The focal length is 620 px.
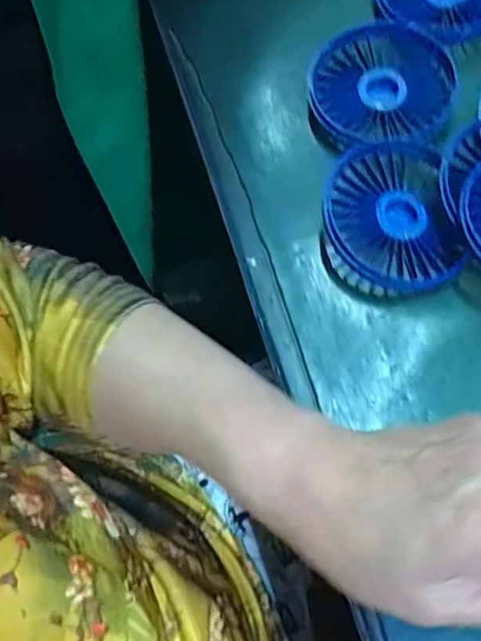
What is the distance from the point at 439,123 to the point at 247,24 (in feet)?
0.780

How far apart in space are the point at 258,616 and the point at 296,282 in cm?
21.9

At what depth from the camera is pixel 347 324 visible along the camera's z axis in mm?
337

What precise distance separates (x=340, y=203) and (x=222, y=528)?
0.243 meters

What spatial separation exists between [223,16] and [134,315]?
34.3 centimetres

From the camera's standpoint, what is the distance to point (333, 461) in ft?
0.685

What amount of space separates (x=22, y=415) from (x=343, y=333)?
16.5 cm

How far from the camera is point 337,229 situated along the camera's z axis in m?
0.349

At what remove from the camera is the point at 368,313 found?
0.341 m

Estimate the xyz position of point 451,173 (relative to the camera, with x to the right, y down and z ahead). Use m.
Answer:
(0.118, -0.079, 0.350)

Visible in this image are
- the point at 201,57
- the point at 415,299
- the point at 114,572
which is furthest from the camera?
the point at 201,57

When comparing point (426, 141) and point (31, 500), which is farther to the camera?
point (426, 141)

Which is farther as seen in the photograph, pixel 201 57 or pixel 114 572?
pixel 201 57

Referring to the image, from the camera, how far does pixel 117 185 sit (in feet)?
1.926

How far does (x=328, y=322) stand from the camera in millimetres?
340

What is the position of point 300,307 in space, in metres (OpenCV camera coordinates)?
(0.034, -0.005, 0.347)

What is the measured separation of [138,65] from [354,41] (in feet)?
0.631

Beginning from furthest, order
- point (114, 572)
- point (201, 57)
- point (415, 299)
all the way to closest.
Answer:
point (201, 57) → point (415, 299) → point (114, 572)

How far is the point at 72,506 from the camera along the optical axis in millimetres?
255

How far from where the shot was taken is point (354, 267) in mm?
347

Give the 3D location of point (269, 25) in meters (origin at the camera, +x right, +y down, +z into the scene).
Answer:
(0.028, -0.233, 0.551)

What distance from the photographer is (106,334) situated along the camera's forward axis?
0.283m
